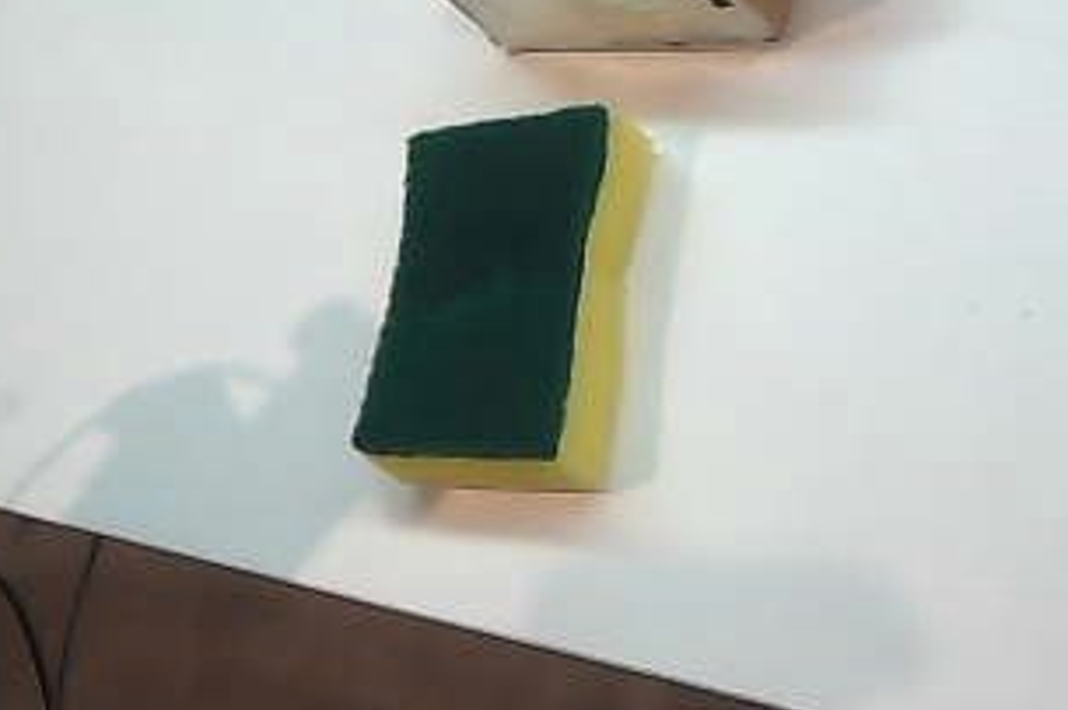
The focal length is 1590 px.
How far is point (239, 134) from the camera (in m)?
0.581
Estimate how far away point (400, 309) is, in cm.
46.5
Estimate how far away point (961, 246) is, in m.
0.390
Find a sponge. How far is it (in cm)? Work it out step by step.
Pixel: (495, 382)
Edges: (476, 488), (530, 118)
Apparent span = √((530 − 476)² + (488 − 118)²) = 374 px
Physical span ≈ 10.6 cm
Distance = focal length × physical span ÷ apparent span = 1590 × 10.6 ÷ 374 = 45.1 cm
